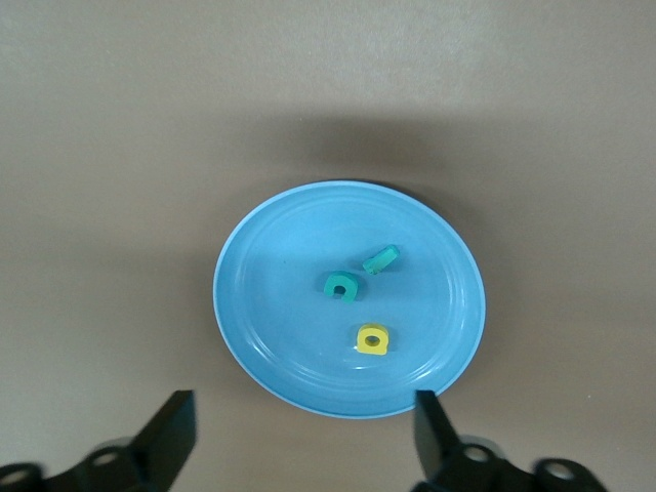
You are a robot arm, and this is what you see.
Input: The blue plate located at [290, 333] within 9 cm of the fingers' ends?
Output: No
